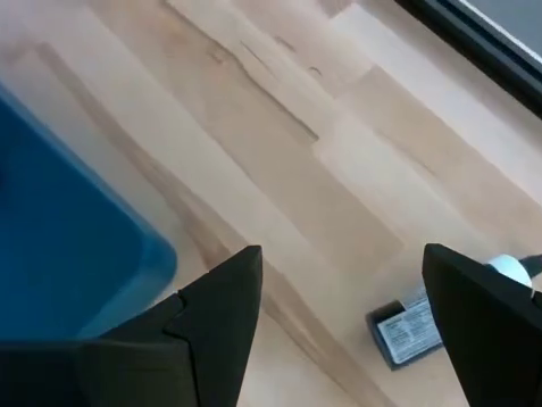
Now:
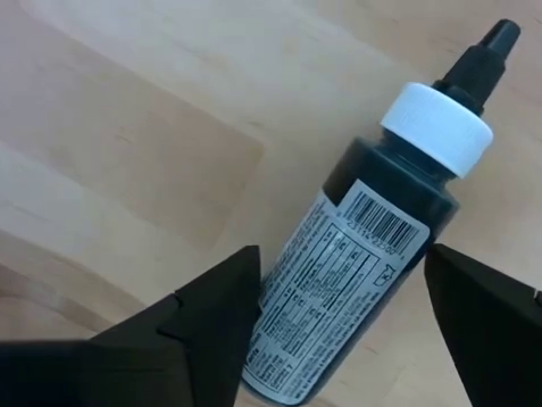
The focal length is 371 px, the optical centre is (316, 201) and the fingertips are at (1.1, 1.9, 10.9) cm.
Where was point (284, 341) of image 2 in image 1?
[413, 327]
